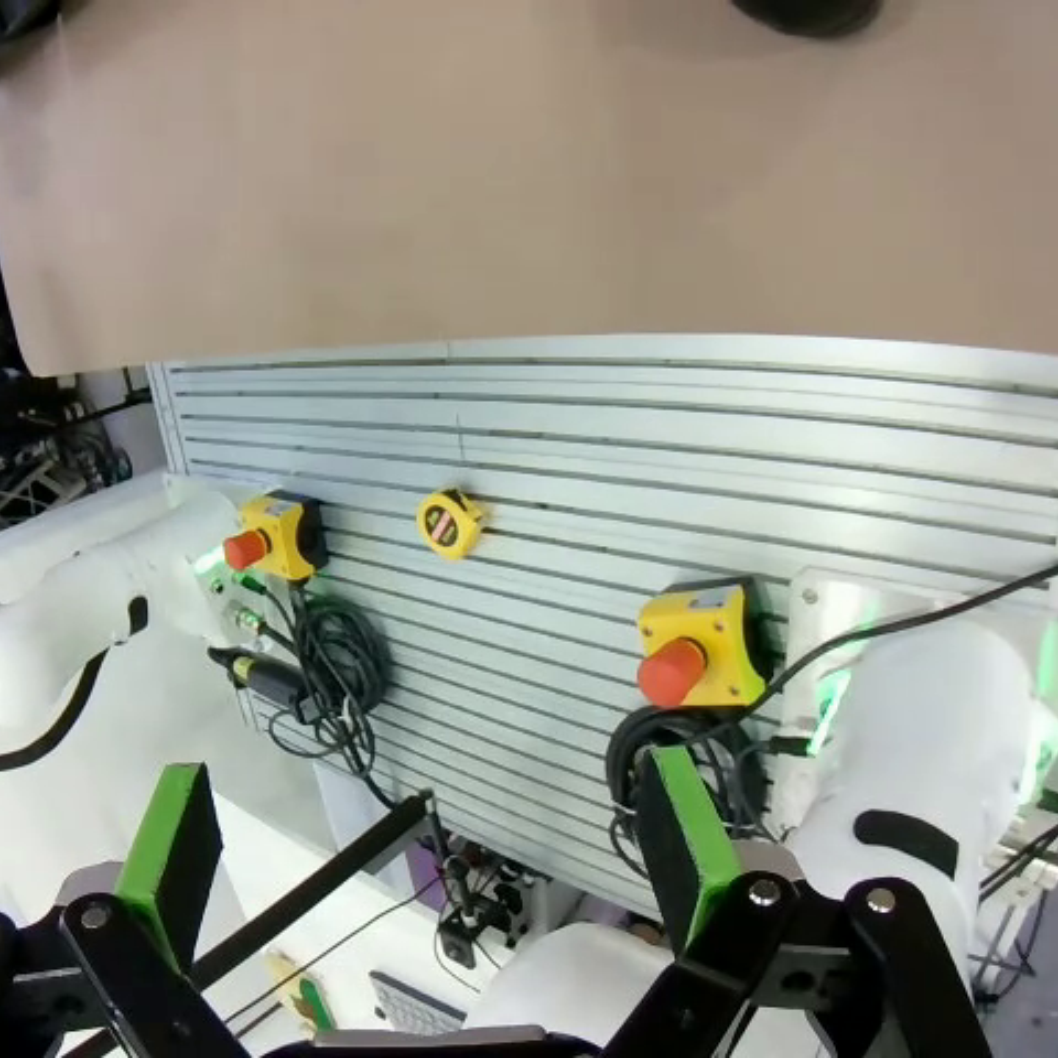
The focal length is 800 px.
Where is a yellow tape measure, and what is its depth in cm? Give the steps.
Pixel: (450, 519)
Opposite edges: (427, 498), (473, 545)
Apparent size = sqrt((473 - 427)^2 + (545 - 498)^2) = 66 px
True size: about 6.0 cm
Depth = focal length * true size / apparent size = 800 * 6.0 / 66 = 72.7 cm
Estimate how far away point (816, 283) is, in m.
0.315
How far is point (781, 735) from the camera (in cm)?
54.8
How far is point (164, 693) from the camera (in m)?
1.967
